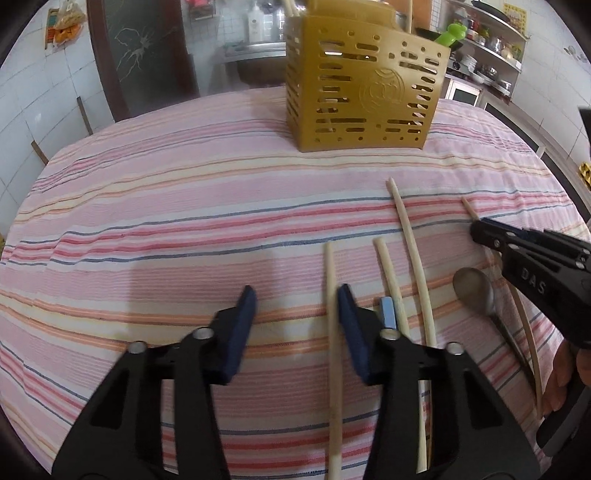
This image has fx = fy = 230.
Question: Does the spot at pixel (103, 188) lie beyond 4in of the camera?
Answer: Yes.

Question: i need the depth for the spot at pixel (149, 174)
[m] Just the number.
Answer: 0.186

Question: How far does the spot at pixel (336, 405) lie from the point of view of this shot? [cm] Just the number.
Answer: 8.8

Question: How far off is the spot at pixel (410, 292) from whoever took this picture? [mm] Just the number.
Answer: 123

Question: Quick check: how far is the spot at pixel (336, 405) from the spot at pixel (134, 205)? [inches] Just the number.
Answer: 8.2

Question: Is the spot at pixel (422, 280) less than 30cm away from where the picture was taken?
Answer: Yes.

